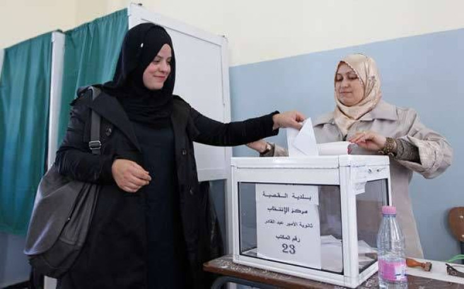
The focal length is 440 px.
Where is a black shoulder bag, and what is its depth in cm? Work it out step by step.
Location: (62, 215)
Opposite edges: (43, 274), (99, 90)
Apparent size = √((99 − 43)² + (274 − 90)²) = 192 px
True size ≈ 69.5 cm
Distance = focal length × true size ÷ apparent size = 440 × 69.5 ÷ 192 = 159.3 cm
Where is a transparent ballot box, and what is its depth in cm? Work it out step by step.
Location: (310, 214)
Opposite edges: (232, 212), (381, 218)
Apparent size = √((381 − 232)² + (218 − 212)²) = 149 px
True size ≈ 49.9 cm
Distance = focal length × true size ÷ apparent size = 440 × 49.9 ÷ 149 = 147.4 cm
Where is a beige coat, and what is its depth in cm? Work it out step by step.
Location: (399, 168)
Opposite edges: (364, 115), (422, 257)
Apparent size = √((422 − 364)² + (257 − 115)²) = 153 px
True size ≈ 63.3 cm
Distance = focal length × true size ÷ apparent size = 440 × 63.3 ÷ 153 = 182.0 cm
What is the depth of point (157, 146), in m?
1.73
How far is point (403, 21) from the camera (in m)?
2.25
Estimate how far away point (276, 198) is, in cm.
152.6
